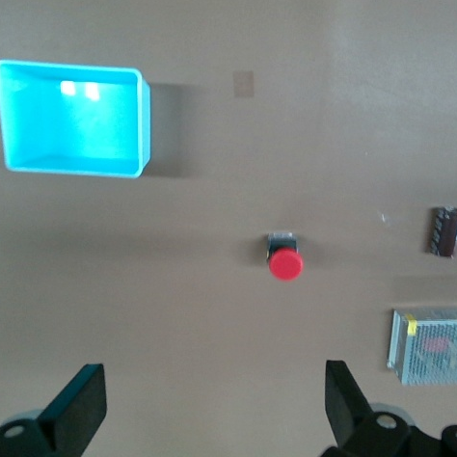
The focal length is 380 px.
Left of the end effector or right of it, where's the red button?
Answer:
Right
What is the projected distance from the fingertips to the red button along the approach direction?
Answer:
Approx. 10.4 inches
